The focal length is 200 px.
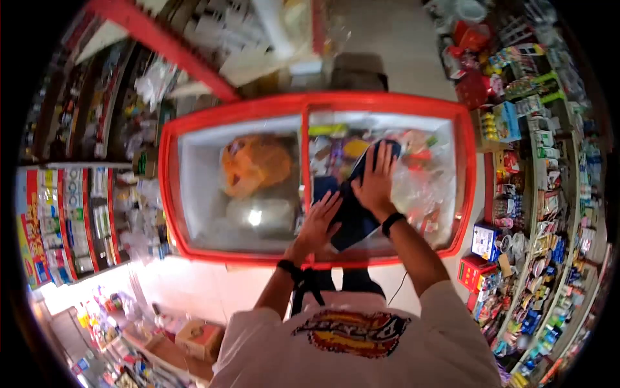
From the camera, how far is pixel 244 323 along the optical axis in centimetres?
36.0

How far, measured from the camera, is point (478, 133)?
1.105 m

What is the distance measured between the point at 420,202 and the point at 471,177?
0.227 metres

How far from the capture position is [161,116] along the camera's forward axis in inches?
47.30

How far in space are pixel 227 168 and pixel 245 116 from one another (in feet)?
0.793

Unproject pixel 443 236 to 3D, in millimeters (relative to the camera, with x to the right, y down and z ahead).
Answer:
(531, 159, 712)

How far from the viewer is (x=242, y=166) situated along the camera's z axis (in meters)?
0.732

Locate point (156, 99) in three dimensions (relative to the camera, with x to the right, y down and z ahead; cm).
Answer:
(-50.5, -31.1, 40.4)

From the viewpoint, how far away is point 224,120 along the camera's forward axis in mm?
752

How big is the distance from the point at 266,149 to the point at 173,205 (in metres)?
0.450

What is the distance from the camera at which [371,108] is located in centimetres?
67.5

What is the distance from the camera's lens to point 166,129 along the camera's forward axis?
0.600 metres

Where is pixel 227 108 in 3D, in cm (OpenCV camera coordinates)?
(-40.6, -40.6, 76.1)

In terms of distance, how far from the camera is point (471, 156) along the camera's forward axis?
53.5cm

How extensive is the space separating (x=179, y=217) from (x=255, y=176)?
0.373m

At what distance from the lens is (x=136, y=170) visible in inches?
45.77

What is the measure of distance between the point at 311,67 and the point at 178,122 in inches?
25.58
